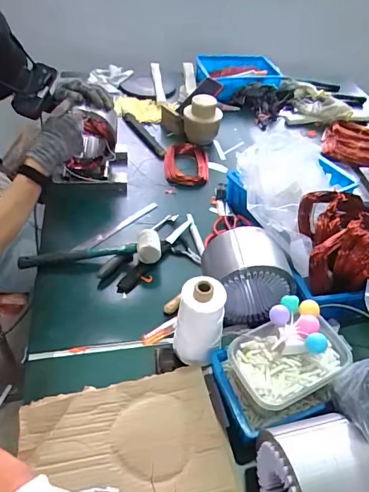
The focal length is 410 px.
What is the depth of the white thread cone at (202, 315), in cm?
65.0
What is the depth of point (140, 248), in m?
0.794
